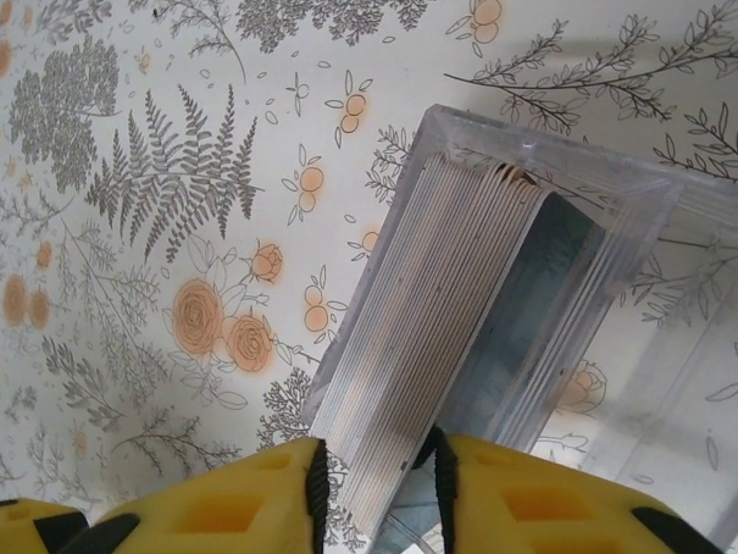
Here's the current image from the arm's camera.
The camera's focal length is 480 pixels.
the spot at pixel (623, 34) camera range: 5.7 inches
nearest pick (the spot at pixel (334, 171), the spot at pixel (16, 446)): the spot at pixel (334, 171)
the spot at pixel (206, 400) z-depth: 9.6 inches
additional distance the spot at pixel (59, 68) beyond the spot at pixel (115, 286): 2.0 inches
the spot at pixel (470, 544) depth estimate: 2.6 inches
